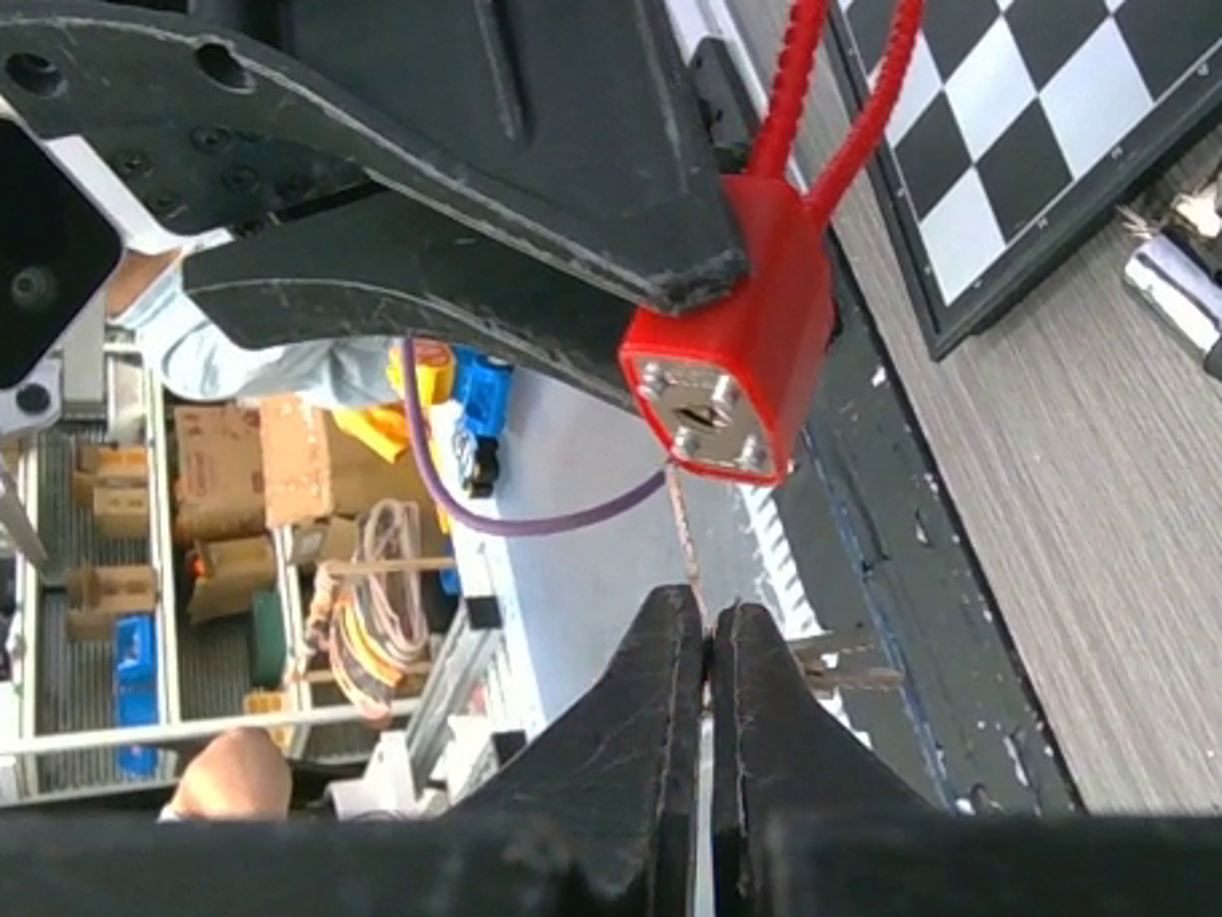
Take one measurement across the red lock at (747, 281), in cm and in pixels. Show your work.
True size ≈ 4.2 cm
Edges: (684, 466), (783, 180)
Apparent size = √((783 - 684)² + (466 - 180)²) = 303 px
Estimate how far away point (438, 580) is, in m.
2.903
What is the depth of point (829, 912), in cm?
3.5
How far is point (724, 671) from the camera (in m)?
0.112
